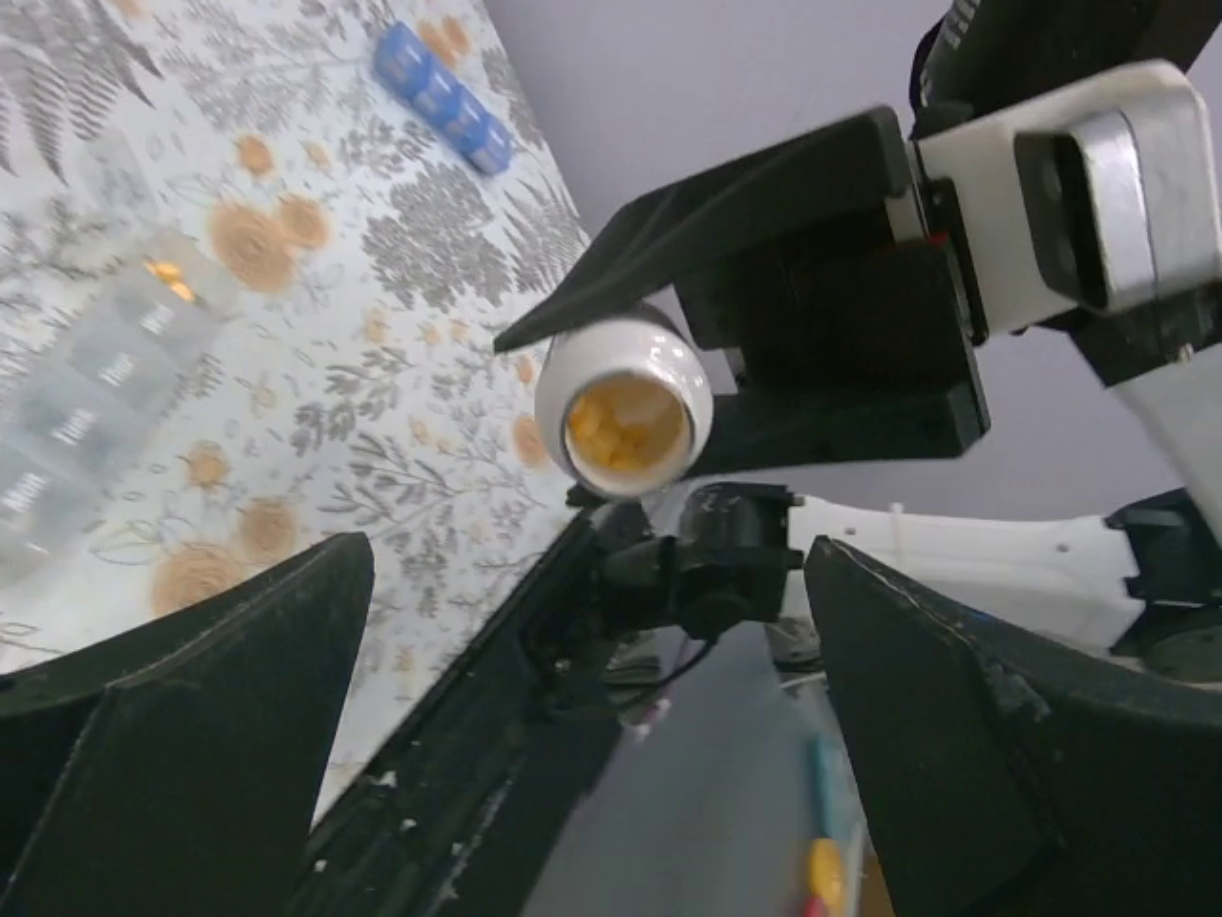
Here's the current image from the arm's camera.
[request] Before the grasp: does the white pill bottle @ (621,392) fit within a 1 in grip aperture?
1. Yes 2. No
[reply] 2
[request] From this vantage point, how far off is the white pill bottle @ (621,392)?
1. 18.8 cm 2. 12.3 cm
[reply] 1
